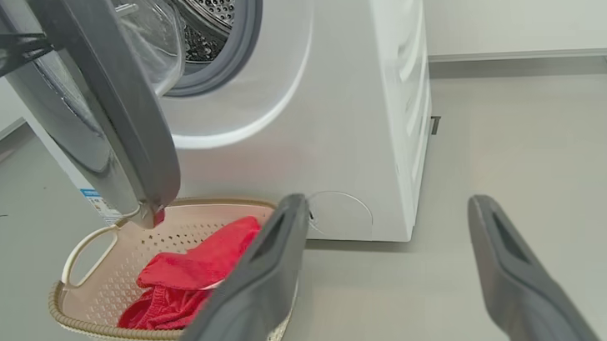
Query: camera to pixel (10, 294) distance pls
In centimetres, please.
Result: 83.5 centimetres.
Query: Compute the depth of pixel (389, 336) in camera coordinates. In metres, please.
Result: 0.507 metres.
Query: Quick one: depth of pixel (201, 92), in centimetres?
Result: 58.1 centimetres.
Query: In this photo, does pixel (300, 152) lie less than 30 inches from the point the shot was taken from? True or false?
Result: True.
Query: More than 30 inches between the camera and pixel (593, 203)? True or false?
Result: False.
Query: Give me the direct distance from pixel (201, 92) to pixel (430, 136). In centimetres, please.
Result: 51.1 centimetres.
